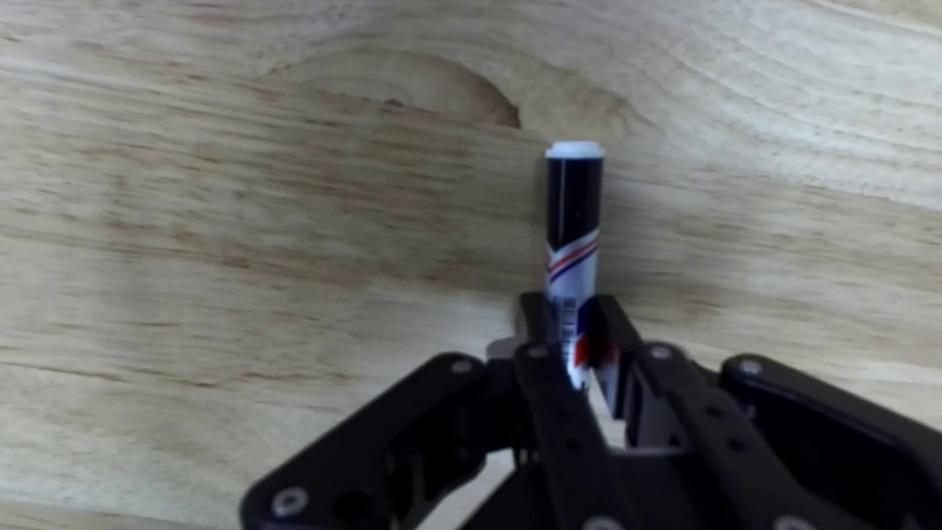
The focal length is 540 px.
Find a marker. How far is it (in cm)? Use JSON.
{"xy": [574, 157], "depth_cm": 15.0}
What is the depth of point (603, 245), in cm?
16.9
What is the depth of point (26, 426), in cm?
17.9
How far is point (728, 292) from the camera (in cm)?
17.4
